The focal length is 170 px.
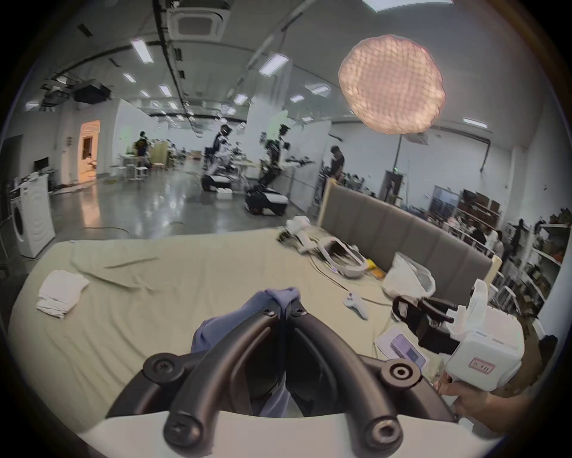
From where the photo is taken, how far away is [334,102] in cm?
598.6

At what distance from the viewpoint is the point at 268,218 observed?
2656 millimetres

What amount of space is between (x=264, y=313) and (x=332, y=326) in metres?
0.507

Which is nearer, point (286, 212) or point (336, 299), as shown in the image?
point (336, 299)

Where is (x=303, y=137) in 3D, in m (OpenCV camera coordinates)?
(0.344, -1.878, 3.129)

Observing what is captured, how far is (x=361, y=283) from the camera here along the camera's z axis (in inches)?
28.56

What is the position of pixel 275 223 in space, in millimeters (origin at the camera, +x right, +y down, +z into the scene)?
(-163, -86, 2514)

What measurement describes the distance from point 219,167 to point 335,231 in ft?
11.317

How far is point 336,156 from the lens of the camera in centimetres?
379.5

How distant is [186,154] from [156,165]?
1369 mm

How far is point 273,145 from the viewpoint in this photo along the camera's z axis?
2441mm

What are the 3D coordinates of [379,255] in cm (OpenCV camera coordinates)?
(52.9, 14.5, 85.9)

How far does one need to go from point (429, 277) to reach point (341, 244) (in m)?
0.488

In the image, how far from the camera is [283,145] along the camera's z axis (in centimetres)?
231.2

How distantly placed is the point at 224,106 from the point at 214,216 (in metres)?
5.776

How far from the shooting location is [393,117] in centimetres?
89.8

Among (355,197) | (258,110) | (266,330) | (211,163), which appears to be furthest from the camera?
(258,110)

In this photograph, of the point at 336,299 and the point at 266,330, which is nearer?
the point at 266,330

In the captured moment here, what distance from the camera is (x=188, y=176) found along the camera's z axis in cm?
451.4

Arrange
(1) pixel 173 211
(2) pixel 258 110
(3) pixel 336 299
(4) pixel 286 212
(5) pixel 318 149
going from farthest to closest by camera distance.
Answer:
(2) pixel 258 110 > (4) pixel 286 212 > (5) pixel 318 149 > (1) pixel 173 211 > (3) pixel 336 299

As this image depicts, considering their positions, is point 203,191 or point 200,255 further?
point 203,191

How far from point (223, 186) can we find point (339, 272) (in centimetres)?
341.7

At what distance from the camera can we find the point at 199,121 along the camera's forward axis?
522.4cm
